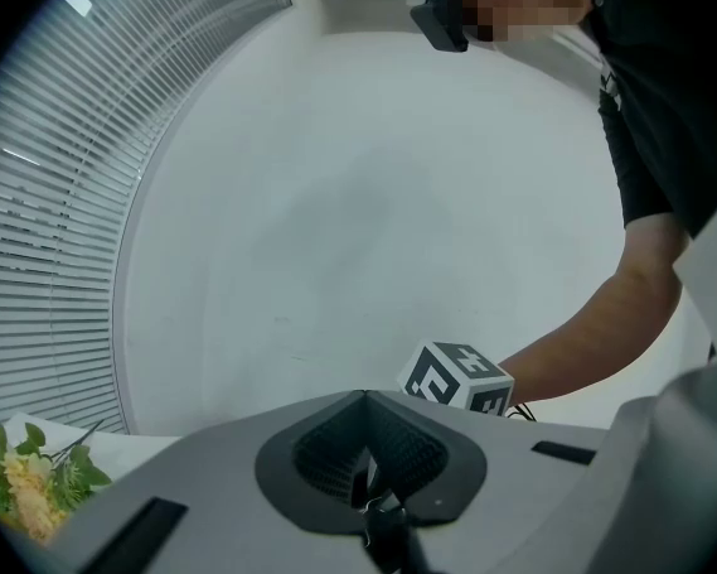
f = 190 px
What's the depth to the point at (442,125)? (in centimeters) 50.9 cm
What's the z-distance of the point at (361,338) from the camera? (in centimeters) 49.3 cm
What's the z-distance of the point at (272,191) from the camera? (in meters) 0.558 m
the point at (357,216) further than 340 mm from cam yes
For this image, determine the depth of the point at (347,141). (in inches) 21.3 in
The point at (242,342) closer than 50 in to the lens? yes
